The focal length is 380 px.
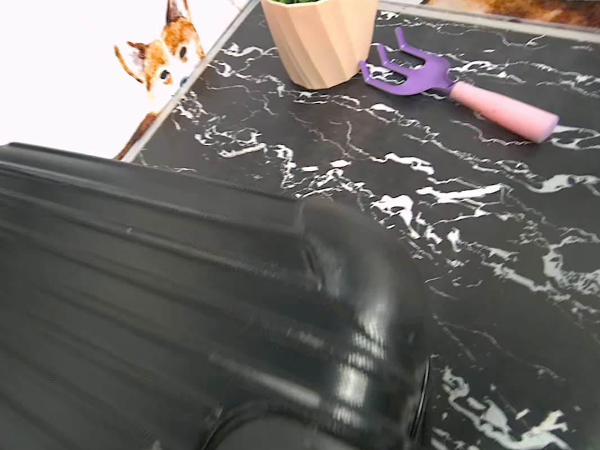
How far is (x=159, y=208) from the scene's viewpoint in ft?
0.660

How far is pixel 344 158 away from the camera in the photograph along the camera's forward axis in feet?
1.528

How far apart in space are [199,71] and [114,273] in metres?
0.476

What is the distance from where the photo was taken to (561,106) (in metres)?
0.456

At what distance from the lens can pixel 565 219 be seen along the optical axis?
1.300 feet

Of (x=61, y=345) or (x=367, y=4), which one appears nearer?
(x=61, y=345)

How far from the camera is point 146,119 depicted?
1.872 feet

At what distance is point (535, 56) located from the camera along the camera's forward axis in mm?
493

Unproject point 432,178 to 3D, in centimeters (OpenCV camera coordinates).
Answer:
(13.5, -4.4, 43.7)

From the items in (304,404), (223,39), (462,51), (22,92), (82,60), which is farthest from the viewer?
(223,39)

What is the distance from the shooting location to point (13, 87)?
0.403m

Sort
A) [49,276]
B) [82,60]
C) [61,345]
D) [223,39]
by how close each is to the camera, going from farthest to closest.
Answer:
[223,39] → [82,60] → [49,276] → [61,345]

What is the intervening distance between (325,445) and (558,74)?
484 millimetres

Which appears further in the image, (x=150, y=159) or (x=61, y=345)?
(x=150, y=159)

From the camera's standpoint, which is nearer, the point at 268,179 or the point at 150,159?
the point at 268,179

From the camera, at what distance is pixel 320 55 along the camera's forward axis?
0.467 m

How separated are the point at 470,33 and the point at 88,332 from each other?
1.772ft

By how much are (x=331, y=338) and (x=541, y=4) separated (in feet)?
1.899

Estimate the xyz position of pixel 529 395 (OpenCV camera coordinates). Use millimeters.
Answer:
(178, 128, 329)

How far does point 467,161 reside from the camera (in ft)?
1.446

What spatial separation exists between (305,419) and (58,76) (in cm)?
49.1

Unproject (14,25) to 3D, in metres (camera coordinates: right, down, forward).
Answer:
(-0.315, -0.207, 0.386)

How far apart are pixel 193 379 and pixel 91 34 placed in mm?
478
